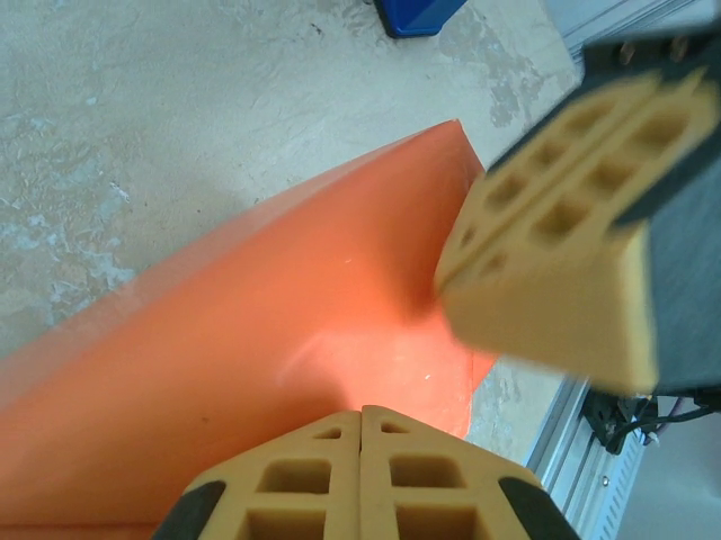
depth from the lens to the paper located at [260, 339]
Approximately 8.6 cm
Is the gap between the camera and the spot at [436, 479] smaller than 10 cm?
Yep
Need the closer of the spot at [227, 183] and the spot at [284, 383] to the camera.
The spot at [284, 383]
